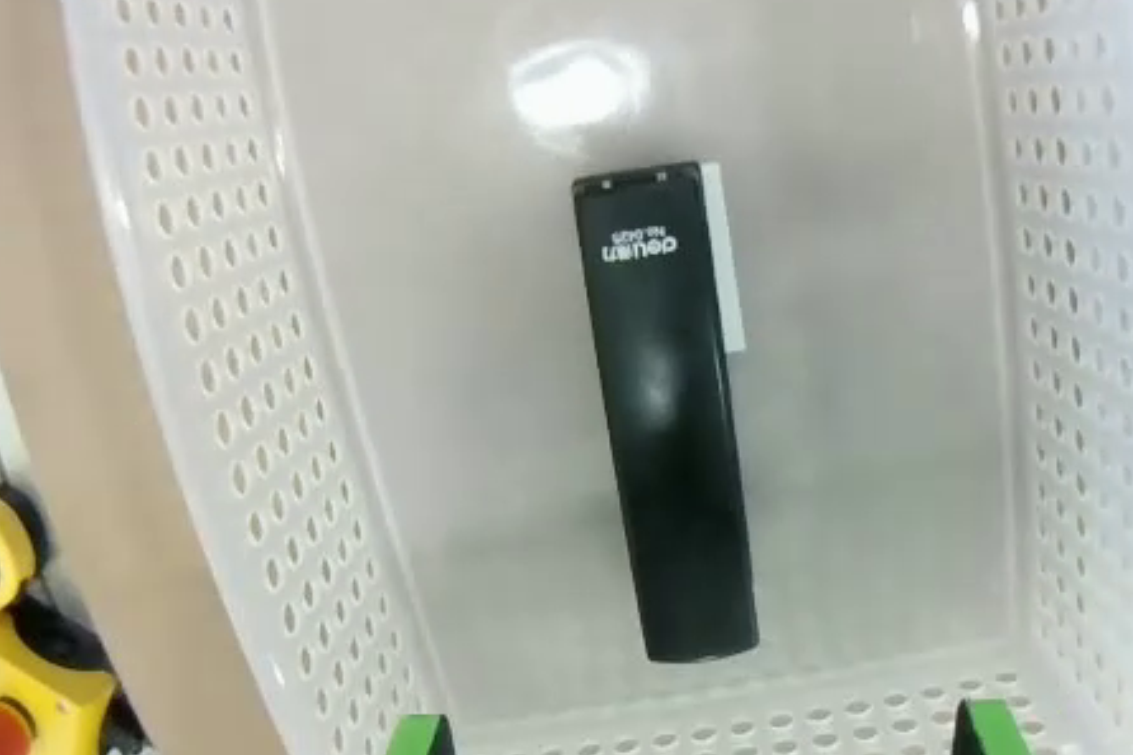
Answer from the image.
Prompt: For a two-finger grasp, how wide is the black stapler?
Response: About 0.028 m.

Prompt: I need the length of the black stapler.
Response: About 0.115 m.

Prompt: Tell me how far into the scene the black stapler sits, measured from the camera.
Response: About 0.208 m.

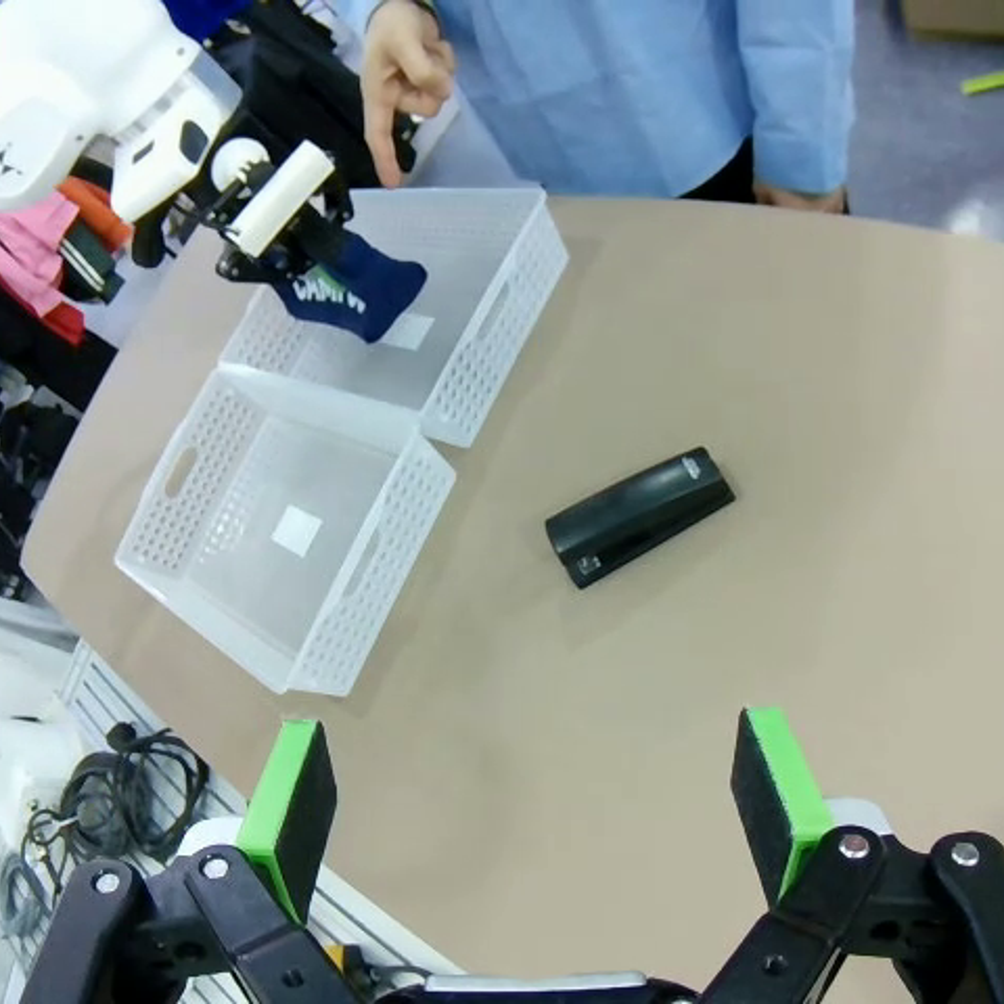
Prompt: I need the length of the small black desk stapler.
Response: About 0.110 m.

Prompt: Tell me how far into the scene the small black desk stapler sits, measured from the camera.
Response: About 0.457 m.

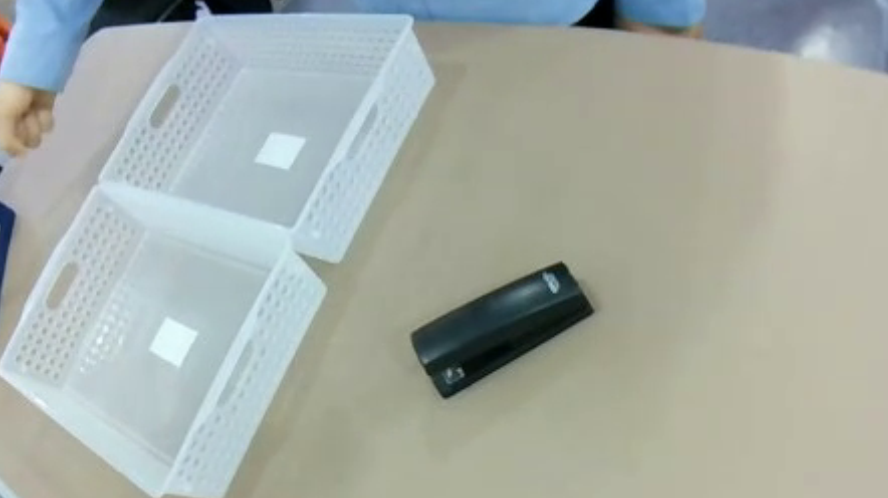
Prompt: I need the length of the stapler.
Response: About 0.113 m.

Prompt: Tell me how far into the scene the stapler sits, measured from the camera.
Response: About 0.457 m.

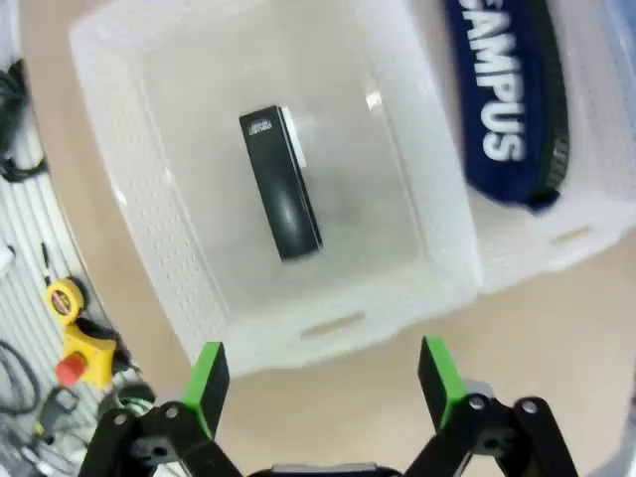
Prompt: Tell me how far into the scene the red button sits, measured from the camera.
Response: About 0.395 m.

